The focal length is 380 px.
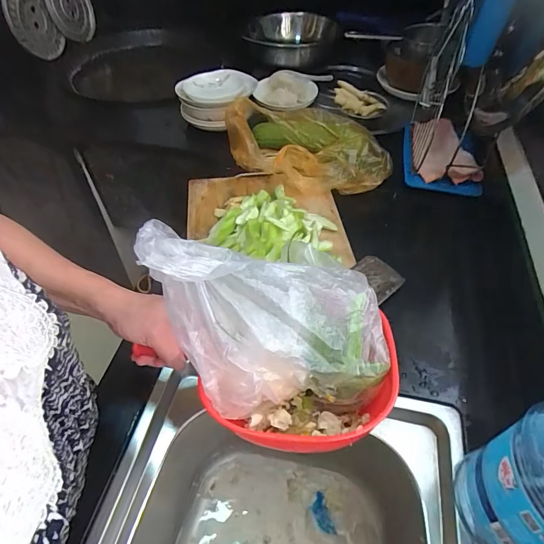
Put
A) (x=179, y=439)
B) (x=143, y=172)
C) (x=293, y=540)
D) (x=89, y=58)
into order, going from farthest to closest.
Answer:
1. (x=89, y=58)
2. (x=143, y=172)
3. (x=179, y=439)
4. (x=293, y=540)

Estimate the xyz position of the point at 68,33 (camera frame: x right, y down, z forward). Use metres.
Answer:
(-0.622, -0.728, 1.170)

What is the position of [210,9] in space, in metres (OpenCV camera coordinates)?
(-0.190, -0.808, 1.178)

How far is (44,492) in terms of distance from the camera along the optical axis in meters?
0.253

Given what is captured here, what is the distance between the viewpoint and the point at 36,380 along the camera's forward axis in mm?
289

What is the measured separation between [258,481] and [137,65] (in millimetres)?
1261

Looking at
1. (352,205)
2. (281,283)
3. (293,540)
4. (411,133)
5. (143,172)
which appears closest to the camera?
(281,283)

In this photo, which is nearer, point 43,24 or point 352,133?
point 352,133

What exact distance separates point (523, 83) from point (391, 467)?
2.142ft

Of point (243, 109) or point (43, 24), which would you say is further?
point (43, 24)

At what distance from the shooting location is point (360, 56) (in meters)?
1.073

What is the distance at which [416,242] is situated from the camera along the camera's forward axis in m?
0.693

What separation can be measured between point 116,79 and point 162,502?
1.232 metres

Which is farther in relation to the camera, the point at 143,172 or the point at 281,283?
the point at 143,172

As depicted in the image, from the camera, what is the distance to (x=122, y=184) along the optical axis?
1089mm

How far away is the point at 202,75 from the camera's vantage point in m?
0.928

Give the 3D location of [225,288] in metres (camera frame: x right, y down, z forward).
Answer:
(-0.041, 0.014, 0.336)

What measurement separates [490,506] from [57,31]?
1.485 m

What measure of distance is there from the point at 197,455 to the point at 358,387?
1.276 ft

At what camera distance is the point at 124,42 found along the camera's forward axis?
4.291ft

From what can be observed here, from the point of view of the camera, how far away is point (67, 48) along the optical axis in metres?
1.174

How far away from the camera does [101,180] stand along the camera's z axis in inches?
42.93

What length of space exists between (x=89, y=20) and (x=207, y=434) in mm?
1315
